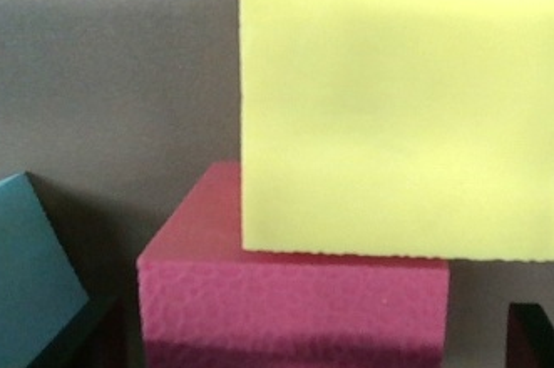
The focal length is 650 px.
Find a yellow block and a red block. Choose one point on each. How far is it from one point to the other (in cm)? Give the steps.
Yellow block: pixel (410, 32), depth ≈ 11.1 cm
Red block: pixel (295, 365), depth ≈ 12.5 cm
Offset across the image ≈ 6.6 cm
Depth offset = 12.5 - 11.1 = 1.4 cm
Straight-line distance = √(offset across the image² + depth offset²) = √(6.6² + 1.4²) = 6.7 cm
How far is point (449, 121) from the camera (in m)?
0.113
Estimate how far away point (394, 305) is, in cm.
12.2
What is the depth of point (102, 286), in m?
0.188
